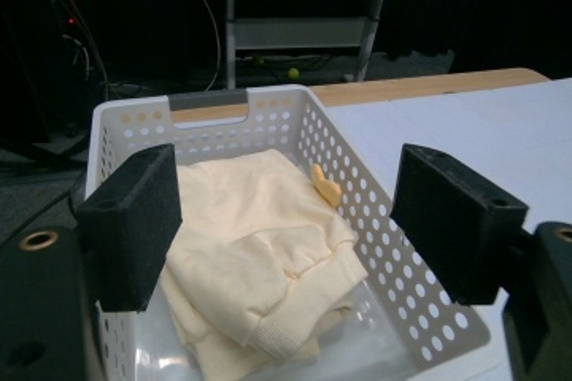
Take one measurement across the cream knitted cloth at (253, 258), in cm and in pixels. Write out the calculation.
Actual size ≈ 14.1 cm
Edge pixels: (164, 286), (350, 228)
Size in pixels = √((350 − 164)² + (286 − 228)²) = 195 px
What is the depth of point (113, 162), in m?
0.311
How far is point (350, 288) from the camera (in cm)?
23.7
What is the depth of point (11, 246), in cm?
6.8
